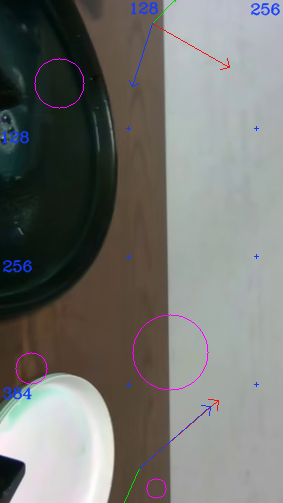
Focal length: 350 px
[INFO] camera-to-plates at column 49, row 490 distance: 12.2 inches
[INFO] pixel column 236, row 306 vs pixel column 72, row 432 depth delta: 8.3 inches
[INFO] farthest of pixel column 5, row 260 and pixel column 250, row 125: pixel column 250, row 125
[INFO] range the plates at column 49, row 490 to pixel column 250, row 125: 22.2 inches
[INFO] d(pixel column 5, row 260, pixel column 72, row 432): 7.5 inches
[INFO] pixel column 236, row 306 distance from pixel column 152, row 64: 16.8 inches
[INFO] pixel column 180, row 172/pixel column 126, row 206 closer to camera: pixel column 126, row 206
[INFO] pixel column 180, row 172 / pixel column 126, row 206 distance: 6.6 inches
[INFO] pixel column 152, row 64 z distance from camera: 24.3 inches
